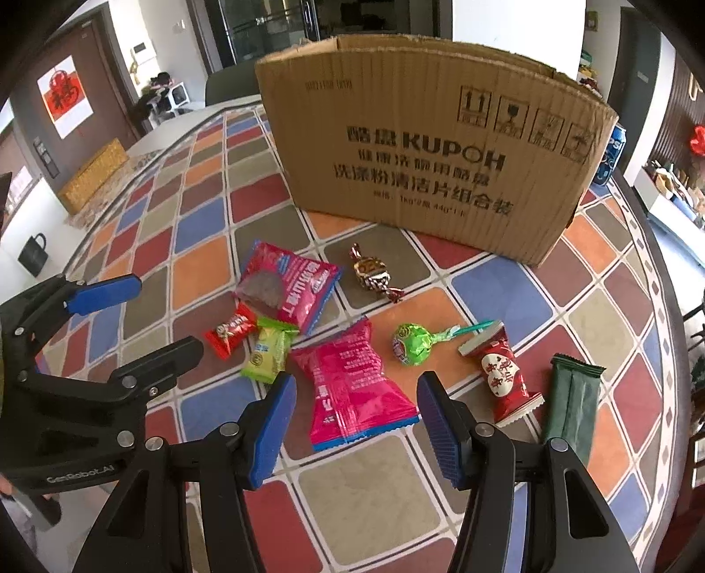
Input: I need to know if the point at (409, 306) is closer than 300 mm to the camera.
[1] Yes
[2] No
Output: [1]
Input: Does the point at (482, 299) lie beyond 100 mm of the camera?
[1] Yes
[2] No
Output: [1]
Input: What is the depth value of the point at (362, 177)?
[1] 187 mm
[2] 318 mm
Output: [1]
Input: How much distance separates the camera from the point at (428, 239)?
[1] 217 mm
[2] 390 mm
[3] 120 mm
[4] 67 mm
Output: [1]
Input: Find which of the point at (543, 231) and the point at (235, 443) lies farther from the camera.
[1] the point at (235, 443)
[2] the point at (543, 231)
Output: [2]
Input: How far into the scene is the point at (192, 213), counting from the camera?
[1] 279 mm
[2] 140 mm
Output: [1]
